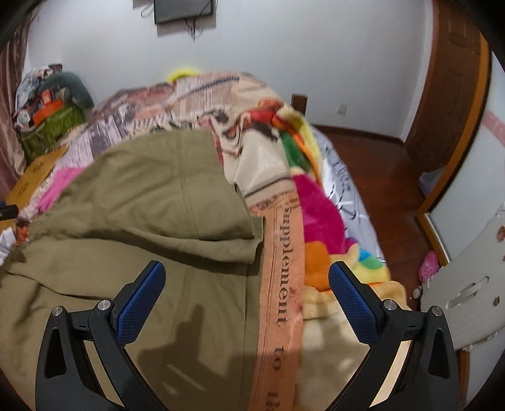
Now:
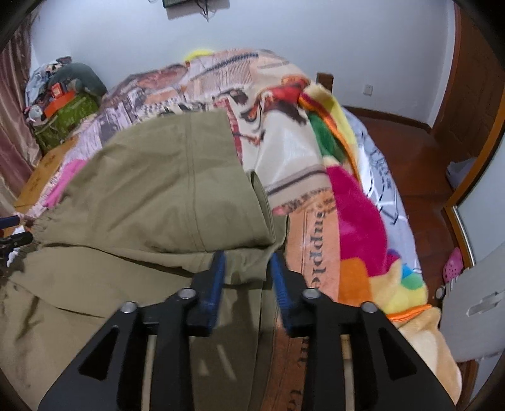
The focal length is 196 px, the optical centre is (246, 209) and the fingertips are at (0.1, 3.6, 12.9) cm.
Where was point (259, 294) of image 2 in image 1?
[245, 270]
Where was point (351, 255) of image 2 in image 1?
[313, 239]
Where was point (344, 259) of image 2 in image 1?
[308, 242]
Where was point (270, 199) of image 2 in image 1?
[247, 200]
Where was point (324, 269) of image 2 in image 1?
[292, 250]
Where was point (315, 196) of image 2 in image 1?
[282, 196]
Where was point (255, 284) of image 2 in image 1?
[241, 263]
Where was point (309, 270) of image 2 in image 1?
[279, 250]
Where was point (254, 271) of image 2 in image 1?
[240, 254]
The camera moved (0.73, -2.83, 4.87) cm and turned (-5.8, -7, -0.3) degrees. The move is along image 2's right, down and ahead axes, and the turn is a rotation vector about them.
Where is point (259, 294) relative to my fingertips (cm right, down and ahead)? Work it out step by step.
In image 1: (245, 270)
Lens distortion: too large to triangulate
Depth ≈ 15.2 cm
Right of the camera ≈ 1.0 cm
Down from the camera ≈ 7.1 cm
From the fingertips = (right, down, depth) − fingertips = (1.0, 7.1, 15.2) − (0.1, 3.6, 12.9) = (0.9, 3.5, 2.3) cm
Would closing now pinch that exact spot? no
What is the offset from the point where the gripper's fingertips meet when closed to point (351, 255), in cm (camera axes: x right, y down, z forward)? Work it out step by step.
In image 1: (313, 239)
Lens distortion: too large to triangulate
Depth ≈ 15.4 cm
Right of the camera ≈ 9.4 cm
Down from the camera ≈ 4.1 cm
From the fingertips = (right, down, depth) − fingertips = (9.4, 4.1, 15.4) − (0.1, 3.6, 12.9) = (9.3, 0.5, 2.5) cm
Would closing now pinch that exact spot? no
